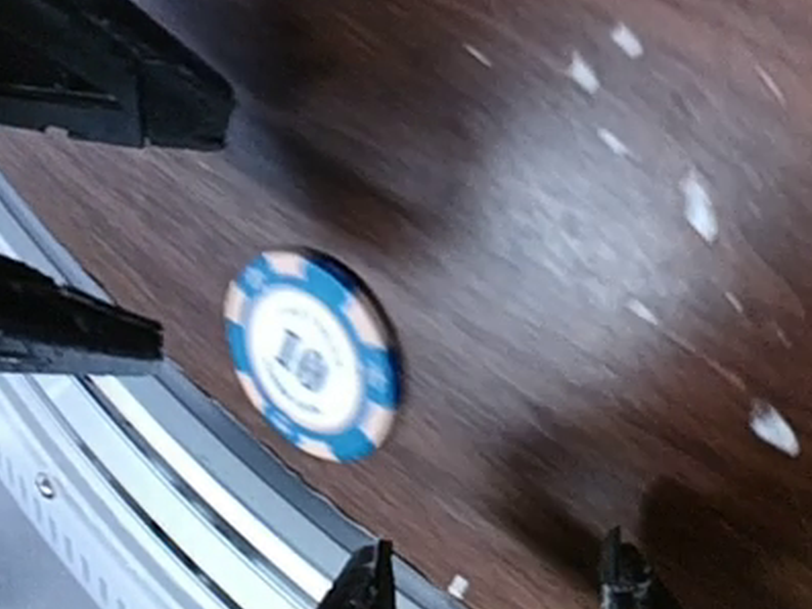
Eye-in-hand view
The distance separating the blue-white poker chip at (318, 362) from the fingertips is 49 millimetres.
